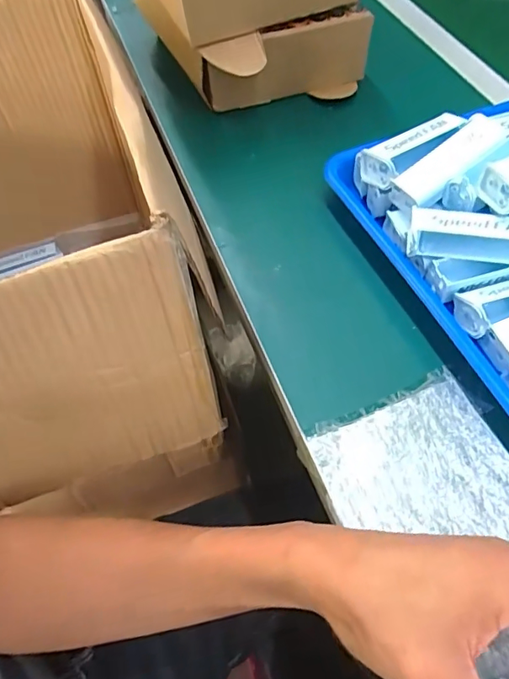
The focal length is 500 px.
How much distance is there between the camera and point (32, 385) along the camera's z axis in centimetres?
33.0

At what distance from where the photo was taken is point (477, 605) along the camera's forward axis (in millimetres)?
214

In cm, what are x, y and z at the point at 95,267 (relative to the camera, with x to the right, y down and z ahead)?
(-9.5, -4.4, 30.9)

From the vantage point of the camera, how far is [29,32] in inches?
20.48

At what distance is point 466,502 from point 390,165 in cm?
25.6

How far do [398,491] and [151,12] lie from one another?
0.593 meters

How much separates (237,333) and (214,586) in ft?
3.142

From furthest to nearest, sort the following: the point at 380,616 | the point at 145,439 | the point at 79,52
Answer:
the point at 79,52, the point at 145,439, the point at 380,616

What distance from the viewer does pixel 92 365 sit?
334mm

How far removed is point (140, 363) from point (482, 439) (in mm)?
234

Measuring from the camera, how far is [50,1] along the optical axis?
1.636 feet

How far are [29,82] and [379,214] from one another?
427mm

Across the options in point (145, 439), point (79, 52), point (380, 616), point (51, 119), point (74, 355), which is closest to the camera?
point (380, 616)

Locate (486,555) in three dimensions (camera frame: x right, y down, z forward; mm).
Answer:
(106, 98, 228)

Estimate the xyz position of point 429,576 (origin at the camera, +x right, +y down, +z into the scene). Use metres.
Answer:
(0.080, 0.107, 0.228)

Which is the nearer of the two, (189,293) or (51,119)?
(189,293)

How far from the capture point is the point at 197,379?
373mm

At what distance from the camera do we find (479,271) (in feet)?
1.214

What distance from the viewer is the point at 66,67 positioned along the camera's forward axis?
0.568 metres

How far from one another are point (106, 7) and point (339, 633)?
0.779 m

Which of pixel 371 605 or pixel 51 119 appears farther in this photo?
pixel 51 119

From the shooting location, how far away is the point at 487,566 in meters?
0.221
